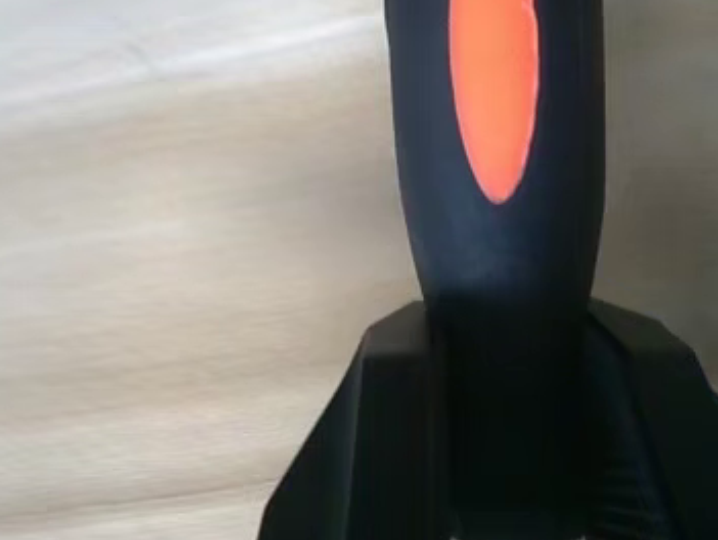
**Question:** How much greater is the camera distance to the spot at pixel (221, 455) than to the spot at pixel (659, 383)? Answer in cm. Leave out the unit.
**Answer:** 6.8

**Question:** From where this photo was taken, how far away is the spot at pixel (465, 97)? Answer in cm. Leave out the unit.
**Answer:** 8.4

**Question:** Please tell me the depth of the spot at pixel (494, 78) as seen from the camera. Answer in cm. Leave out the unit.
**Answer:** 8.2

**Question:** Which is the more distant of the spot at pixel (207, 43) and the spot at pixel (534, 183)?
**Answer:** spot at pixel (207, 43)

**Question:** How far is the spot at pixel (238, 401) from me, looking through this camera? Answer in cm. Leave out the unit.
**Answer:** 14.0

